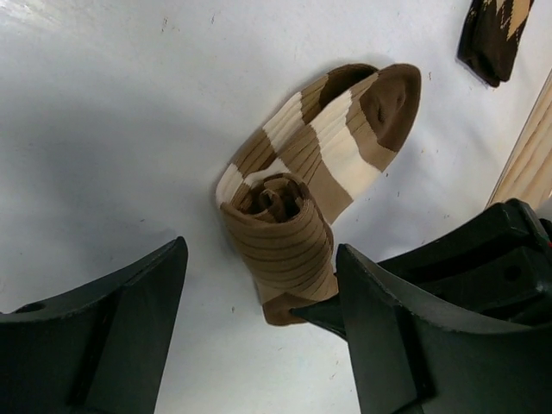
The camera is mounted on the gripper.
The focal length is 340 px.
> In the camera image, the dark brown argyle sock near column 495, row 21 is absent from which side of the brown-and-cream striped knit sock near column 332, row 138: left or right?
Left.
> To correct an aim that landed on the brown-and-cream striped knit sock near column 332, row 138 when the dark brown argyle sock near column 495, row 21 was the target, which way in the image should it move, left or right?
Right.
